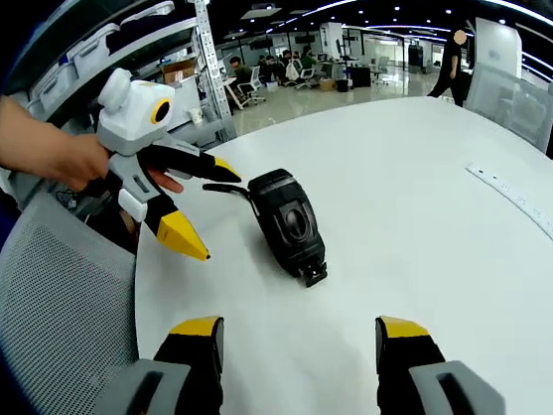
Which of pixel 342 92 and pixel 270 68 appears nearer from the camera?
pixel 342 92

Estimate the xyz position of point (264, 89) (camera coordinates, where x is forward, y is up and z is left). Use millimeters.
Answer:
(5013, 3146, 373)

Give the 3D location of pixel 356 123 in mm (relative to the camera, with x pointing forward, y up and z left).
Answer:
(471, 213, -196)

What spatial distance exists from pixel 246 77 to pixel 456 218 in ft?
15.389

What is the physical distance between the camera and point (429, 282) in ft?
0.509

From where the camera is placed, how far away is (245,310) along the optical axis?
183mm

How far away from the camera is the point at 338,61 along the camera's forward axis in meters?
3.979

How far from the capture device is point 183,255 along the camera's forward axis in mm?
257

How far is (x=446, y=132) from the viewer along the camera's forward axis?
1.265 feet

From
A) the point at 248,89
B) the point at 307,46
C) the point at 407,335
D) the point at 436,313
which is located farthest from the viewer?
the point at 307,46

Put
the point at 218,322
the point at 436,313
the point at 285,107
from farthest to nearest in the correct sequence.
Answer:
1. the point at 285,107
2. the point at 436,313
3. the point at 218,322

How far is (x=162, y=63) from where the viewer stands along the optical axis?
870 millimetres

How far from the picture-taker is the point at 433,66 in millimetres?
3694

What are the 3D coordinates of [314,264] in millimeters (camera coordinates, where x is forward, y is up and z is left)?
(188, -53, -35)

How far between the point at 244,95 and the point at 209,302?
4.711 meters

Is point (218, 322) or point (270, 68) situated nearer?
point (218, 322)

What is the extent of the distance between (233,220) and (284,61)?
6.014 m

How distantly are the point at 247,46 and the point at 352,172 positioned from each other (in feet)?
22.084

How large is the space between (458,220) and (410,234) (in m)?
0.082

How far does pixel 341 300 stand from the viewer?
0.560 ft

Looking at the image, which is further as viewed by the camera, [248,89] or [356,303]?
[248,89]

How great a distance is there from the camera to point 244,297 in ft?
0.637

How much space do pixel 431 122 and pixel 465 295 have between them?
0.513 m
